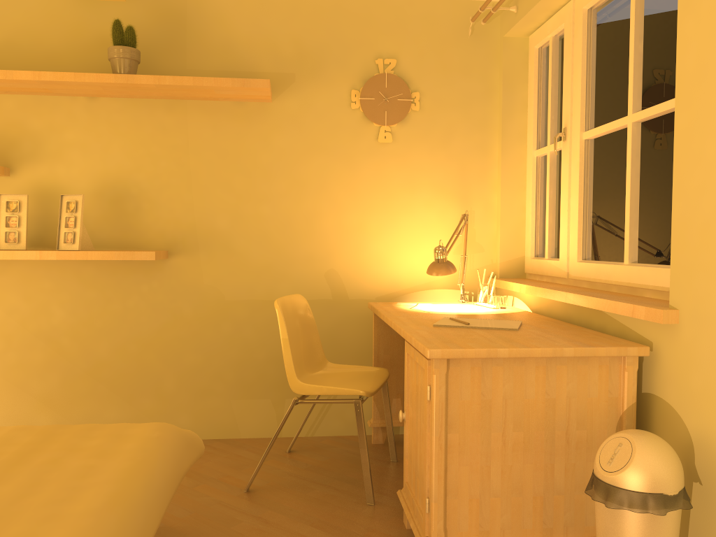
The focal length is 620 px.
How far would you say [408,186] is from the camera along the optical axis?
3264 millimetres

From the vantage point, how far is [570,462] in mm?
1880

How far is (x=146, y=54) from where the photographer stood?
10.2ft

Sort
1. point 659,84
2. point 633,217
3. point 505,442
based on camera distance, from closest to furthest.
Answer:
point 505,442 < point 659,84 < point 633,217

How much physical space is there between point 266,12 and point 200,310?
155 centimetres

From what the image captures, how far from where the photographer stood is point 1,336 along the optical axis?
3077mm

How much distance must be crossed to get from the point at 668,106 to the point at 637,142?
0.74 ft

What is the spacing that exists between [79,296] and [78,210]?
0.48 m

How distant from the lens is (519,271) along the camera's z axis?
329cm

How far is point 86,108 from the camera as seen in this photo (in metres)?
3.07

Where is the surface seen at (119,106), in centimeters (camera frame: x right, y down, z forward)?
(-119, -81, 309)

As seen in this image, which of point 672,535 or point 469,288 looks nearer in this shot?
point 672,535

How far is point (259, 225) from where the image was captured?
3188 mm

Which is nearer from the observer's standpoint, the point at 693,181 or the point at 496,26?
the point at 693,181

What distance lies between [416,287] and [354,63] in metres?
1.20

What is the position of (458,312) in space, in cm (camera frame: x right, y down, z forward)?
(44, 19, 273)

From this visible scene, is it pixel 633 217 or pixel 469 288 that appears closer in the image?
pixel 633 217

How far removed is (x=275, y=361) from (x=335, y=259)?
617 millimetres

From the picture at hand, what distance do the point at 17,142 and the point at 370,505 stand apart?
2.39m

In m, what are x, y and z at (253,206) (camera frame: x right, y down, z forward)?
(-0.54, -0.32, 3.18)

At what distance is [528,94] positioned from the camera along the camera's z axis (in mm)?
3217

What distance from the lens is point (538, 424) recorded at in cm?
186

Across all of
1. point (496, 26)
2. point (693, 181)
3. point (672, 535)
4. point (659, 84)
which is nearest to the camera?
point (672, 535)
